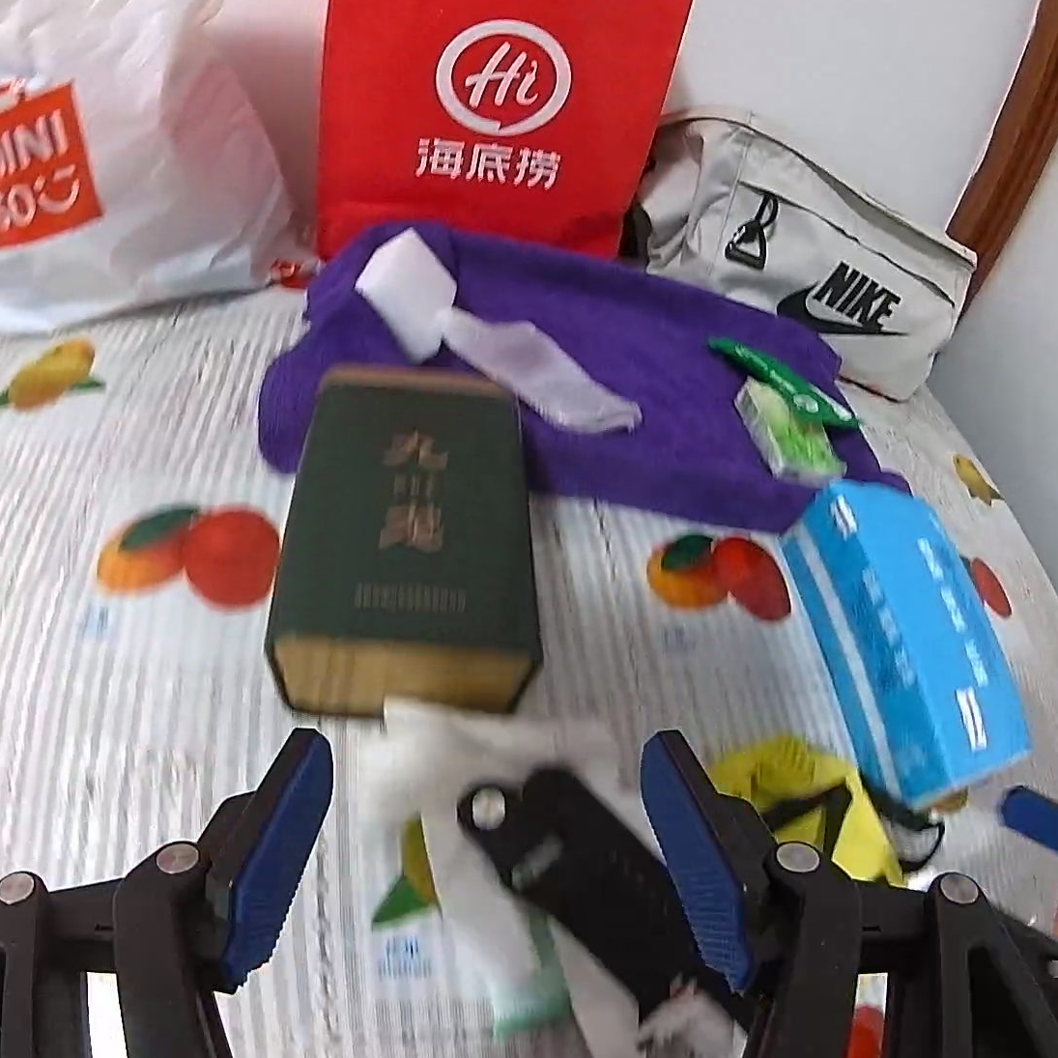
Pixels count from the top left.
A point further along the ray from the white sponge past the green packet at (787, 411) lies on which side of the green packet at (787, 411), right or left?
right
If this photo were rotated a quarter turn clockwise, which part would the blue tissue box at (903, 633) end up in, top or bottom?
bottom
